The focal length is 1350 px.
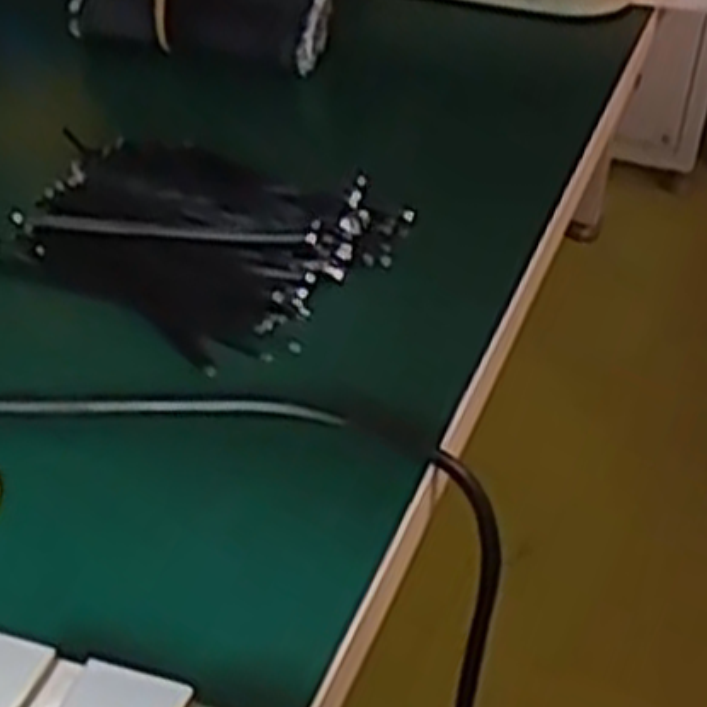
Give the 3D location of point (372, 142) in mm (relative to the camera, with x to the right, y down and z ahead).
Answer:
(8, -91, 592)

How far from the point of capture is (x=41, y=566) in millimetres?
340

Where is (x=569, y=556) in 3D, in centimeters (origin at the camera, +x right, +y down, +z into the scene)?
(23.0, 21.5, 141.2)

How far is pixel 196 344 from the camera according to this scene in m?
0.42

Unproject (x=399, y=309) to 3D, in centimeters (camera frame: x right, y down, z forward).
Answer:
(1.5, -1.4, 43.9)

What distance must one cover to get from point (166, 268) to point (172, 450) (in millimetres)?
93

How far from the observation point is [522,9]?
0.63 m

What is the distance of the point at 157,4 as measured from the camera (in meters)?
0.58

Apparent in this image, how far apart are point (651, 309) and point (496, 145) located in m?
1.39

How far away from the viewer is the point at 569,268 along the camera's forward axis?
6.194 ft

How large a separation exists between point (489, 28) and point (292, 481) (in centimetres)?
33.6

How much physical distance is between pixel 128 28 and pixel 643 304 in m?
1.46

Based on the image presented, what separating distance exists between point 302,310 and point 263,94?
0.576 ft

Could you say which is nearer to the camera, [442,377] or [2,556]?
[2,556]

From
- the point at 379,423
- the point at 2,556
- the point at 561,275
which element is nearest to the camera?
the point at 2,556

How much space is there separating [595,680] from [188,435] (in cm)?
115.1

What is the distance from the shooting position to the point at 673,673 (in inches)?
55.72

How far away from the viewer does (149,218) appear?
0.46 metres

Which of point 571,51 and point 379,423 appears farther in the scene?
point 571,51

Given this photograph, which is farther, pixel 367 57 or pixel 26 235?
pixel 367 57

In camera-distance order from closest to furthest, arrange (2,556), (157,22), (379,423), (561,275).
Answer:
(2,556) < (379,423) < (157,22) < (561,275)

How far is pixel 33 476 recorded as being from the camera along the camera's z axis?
1.200 ft

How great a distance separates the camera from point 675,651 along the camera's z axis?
1409 mm
